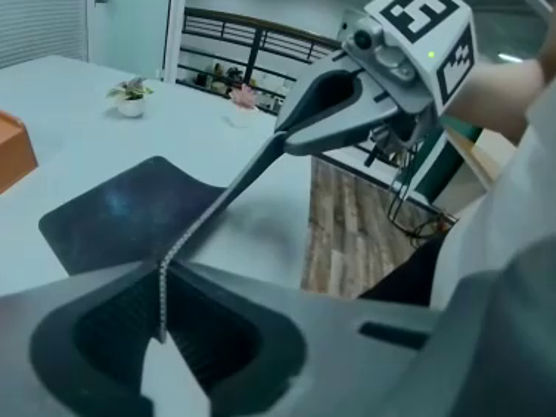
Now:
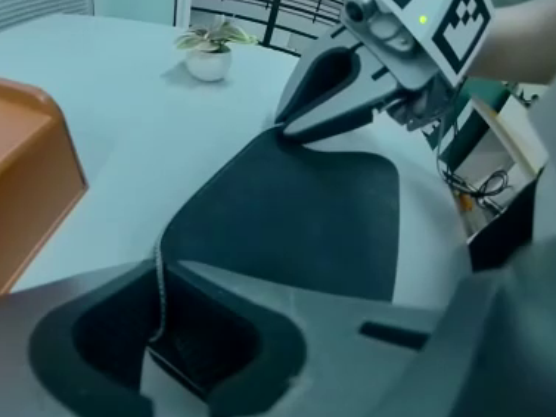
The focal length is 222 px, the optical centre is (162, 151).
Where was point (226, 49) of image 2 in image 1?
[138, 97]
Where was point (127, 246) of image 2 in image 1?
[47, 189]
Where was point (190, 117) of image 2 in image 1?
[106, 137]
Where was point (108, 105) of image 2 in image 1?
[63, 128]
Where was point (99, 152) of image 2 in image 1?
[49, 152]
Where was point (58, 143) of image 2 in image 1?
[24, 140]
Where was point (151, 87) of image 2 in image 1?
[92, 119]
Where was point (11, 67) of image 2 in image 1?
[11, 98]
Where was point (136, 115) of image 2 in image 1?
[75, 135]
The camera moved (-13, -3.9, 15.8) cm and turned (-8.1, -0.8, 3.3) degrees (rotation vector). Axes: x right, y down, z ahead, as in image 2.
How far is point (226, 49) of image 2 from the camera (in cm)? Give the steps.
Match in image 1: (138, 97)
Lens distortion: too large to triangulate
Depth ~ 26.2 cm
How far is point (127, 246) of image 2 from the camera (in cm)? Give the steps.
Match in image 1: (47, 189)
Lens distortion: too large to triangulate
Depth ~ 13.1 cm
